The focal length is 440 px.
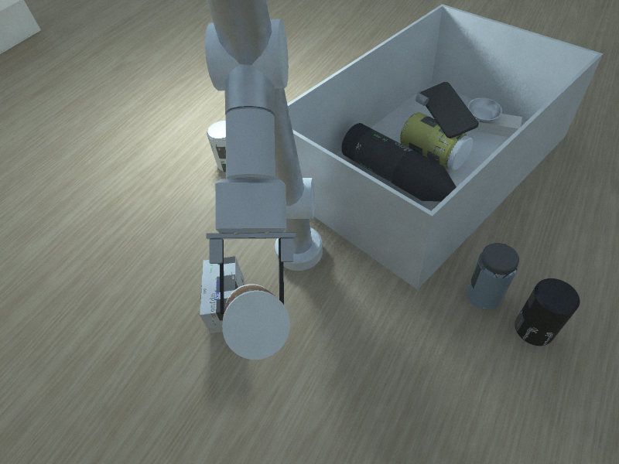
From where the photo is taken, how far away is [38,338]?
0.86m

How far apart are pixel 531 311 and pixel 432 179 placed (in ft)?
1.10

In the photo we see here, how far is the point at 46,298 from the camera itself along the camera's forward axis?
923mm

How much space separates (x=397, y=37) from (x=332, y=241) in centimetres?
52.0

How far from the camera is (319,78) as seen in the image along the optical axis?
1.35 metres

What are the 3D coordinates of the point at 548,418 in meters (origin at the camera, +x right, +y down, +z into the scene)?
(0.378, 0.295, 0.696)

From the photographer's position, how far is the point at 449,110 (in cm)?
102.1

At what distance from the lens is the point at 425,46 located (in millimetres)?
1160

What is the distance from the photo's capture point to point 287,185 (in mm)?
718

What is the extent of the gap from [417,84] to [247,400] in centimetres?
94.5

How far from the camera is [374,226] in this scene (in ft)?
2.74

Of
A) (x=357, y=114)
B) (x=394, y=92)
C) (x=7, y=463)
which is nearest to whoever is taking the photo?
(x=7, y=463)

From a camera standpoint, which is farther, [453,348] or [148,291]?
[148,291]

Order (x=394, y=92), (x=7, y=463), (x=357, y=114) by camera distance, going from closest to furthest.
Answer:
1. (x=7, y=463)
2. (x=357, y=114)
3. (x=394, y=92)

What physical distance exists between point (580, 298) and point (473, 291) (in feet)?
0.68

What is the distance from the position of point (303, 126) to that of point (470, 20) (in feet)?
1.69

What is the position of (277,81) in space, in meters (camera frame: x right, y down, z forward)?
(-0.037, -0.171, 0.502)

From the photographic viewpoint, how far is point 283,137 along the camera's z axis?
2.011ft

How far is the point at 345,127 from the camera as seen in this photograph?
109.3 centimetres

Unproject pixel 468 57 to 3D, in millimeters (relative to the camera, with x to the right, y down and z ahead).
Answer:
(416, -456, 1152)

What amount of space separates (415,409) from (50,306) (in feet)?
2.44

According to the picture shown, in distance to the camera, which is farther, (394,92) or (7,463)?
(394,92)
